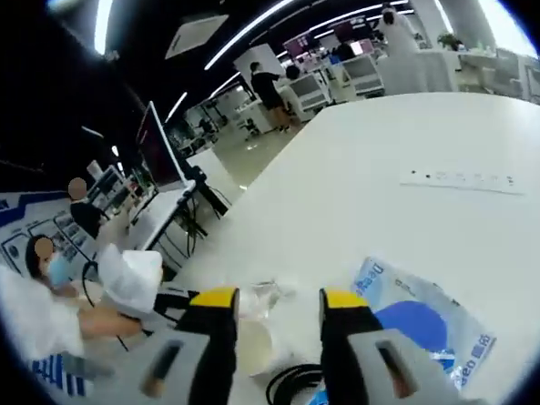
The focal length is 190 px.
Question: how far away is the spot at column 422, row 116 from the packet at column 415, row 326
I need it in cm.
Answer: roughly 56.8 cm

Question: What's farther from the viewpoint: the packet at column 415, row 326 or the spot at column 353, row 242?
Answer: the spot at column 353, row 242

Question: how far the spot at column 375, row 165 from the spot at column 325, row 187
I need it in cm.
Answer: roughly 12.8 cm

Question: If I drew a straight line from the spot at column 290, row 215 to the spot at column 340, row 50, how long would it be? I need it in cm.
Answer: roughly 248.8 cm

Question: Kindly provide the distance between the spot at column 384, row 163 and the spot at column 353, row 242. I need it in cm.
Answer: roughly 21.1 cm

Question: Compute the depth of the spot at column 422, row 116 in camera coordinates. I need it in cm.
Answer: roughly 39.7 cm

